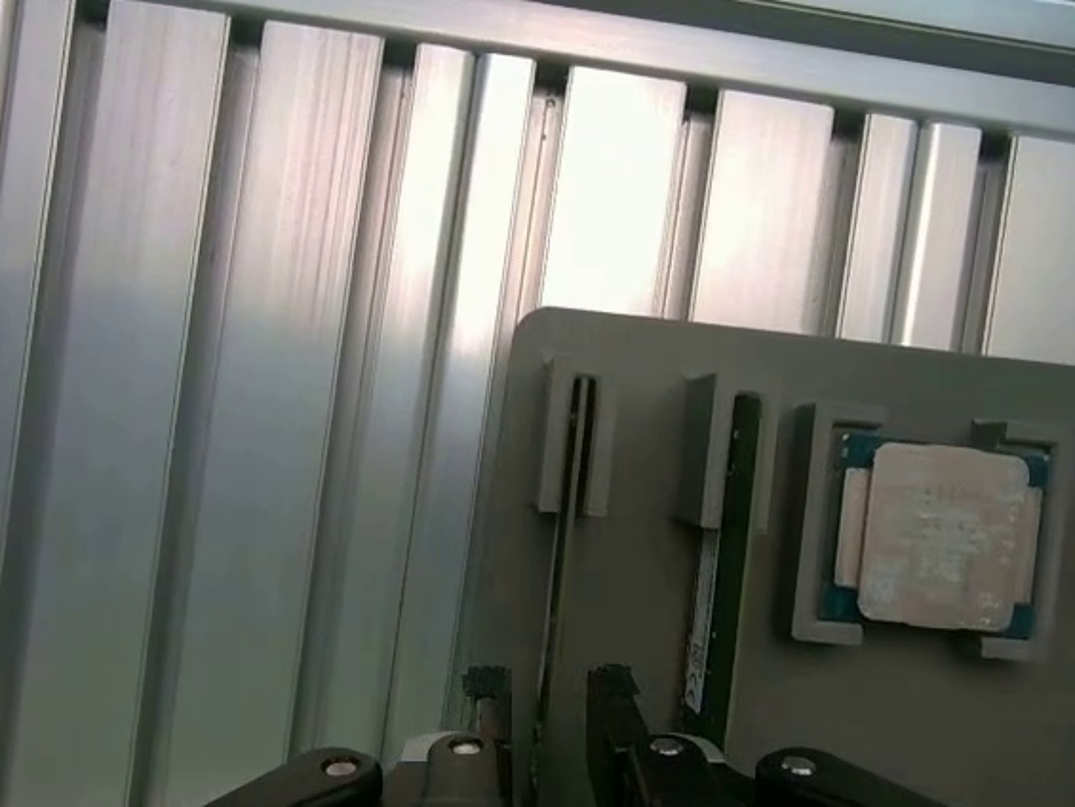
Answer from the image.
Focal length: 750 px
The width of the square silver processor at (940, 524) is 49 mm.
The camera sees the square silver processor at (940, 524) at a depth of 176 mm.
